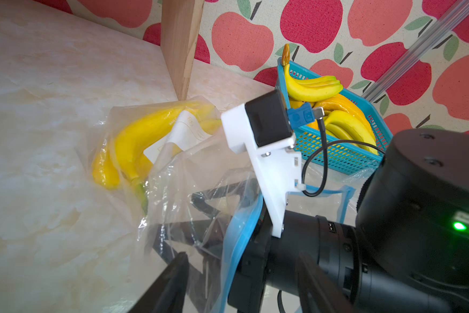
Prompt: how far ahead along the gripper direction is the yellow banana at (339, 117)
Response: about 380 millimeters

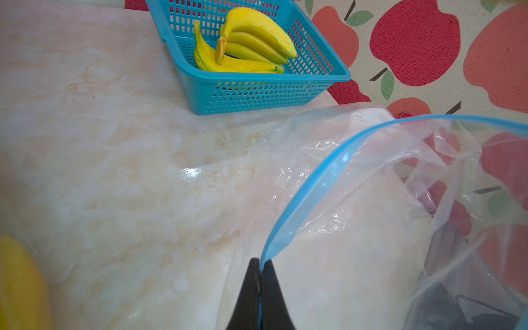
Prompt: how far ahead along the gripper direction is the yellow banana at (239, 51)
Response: about 377 millimeters

